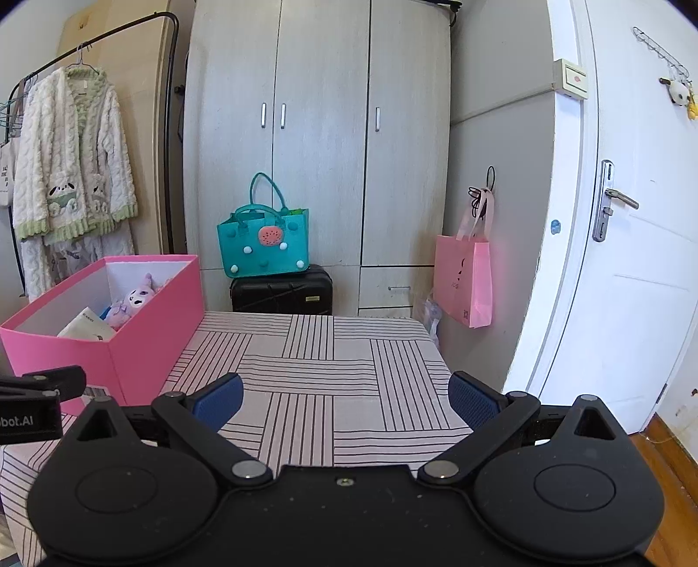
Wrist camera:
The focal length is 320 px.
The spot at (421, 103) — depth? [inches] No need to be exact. 43
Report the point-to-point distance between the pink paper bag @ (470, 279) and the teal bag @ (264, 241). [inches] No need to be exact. 26
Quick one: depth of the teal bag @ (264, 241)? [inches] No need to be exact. 40
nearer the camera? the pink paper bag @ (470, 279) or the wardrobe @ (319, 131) pink paper bag
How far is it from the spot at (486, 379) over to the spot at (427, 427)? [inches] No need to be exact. 29
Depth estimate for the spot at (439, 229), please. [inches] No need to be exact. 52
